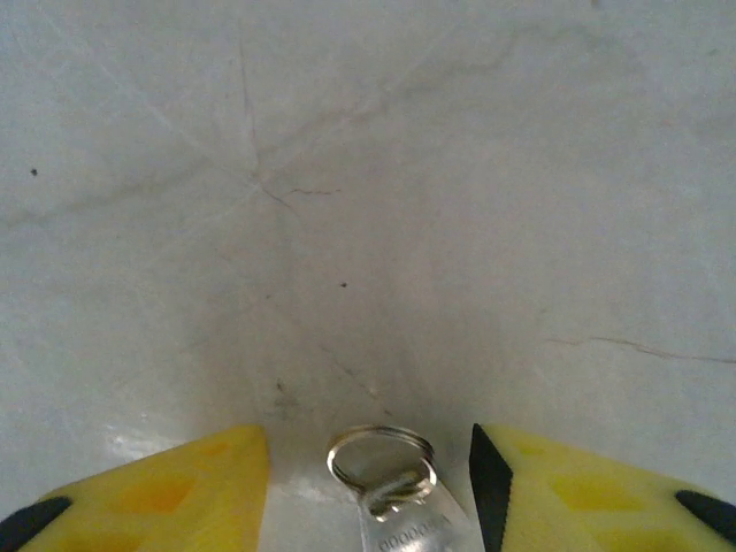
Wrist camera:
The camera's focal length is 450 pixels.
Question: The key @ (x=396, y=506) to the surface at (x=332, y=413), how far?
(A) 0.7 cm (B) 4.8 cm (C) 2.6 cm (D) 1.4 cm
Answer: C

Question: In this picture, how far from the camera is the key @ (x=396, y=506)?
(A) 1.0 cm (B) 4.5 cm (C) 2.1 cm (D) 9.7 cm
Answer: D

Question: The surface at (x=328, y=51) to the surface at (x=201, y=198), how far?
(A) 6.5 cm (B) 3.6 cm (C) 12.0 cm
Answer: B

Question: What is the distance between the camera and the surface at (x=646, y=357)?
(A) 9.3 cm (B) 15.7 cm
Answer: A

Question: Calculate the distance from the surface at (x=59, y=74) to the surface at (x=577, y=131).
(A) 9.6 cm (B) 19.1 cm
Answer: A

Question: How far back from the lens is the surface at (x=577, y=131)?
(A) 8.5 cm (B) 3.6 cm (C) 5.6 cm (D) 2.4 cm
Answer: A

